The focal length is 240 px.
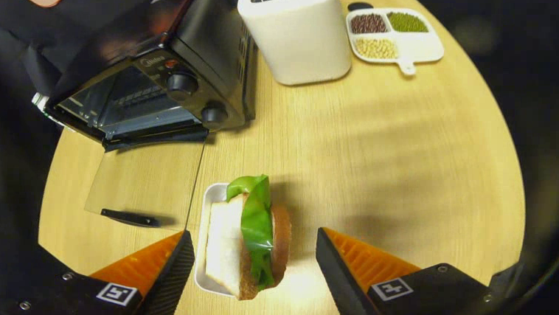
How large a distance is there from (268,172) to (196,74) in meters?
0.177

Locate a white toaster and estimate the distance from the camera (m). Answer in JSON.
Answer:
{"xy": [296, 20], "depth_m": 0.238}

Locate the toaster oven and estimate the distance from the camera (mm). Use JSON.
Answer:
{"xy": [162, 71], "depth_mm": 222}

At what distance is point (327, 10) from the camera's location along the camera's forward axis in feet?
0.756

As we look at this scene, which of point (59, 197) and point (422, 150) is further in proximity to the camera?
point (59, 197)

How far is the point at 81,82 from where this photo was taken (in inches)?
9.12

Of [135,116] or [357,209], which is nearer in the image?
[357,209]

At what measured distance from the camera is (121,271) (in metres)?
0.083

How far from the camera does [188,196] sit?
351 mm

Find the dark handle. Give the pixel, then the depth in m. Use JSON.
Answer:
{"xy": [130, 218], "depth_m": 0.296}

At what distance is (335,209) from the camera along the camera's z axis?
0.288m

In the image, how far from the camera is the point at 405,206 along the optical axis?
263mm

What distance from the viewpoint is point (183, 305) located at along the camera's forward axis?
0.268m

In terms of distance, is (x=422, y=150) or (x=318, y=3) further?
(x=422, y=150)

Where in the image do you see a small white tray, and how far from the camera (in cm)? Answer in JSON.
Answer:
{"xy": [215, 192], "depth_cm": 29.3}

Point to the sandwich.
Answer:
(249, 237)

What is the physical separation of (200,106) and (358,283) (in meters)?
0.283

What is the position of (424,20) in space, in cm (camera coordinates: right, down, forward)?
(29.7, -29.0, 33.2)

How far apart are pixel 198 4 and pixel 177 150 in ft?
0.908

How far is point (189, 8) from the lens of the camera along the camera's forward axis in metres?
0.223

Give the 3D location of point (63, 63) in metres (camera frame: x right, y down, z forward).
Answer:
(-1.043, -0.502, 0.728)

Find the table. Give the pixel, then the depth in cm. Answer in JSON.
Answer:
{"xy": [398, 156], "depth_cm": 29.4}

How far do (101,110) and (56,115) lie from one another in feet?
0.359
